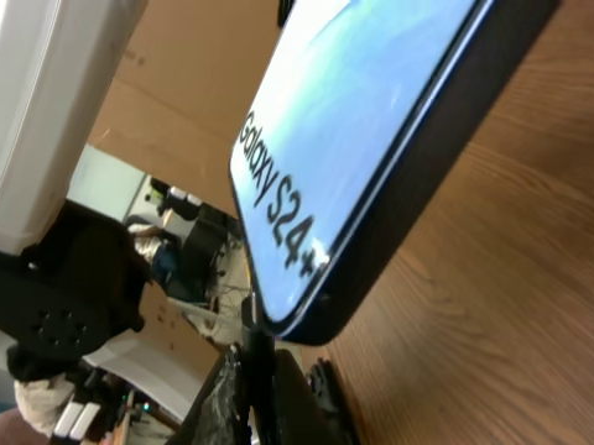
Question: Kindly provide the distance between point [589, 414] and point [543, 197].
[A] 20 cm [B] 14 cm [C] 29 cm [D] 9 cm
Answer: [A] 20 cm

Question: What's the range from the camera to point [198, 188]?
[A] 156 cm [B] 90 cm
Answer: [B] 90 cm

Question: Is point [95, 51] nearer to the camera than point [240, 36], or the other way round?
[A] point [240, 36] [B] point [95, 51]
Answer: [B] point [95, 51]

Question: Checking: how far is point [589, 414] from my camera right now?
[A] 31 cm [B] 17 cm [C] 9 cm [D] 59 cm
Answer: [A] 31 cm

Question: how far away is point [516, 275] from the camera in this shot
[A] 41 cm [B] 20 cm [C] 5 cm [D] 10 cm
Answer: [A] 41 cm

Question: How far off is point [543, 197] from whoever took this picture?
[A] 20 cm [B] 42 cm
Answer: [B] 42 cm

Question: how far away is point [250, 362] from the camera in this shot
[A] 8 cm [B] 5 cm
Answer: [A] 8 cm

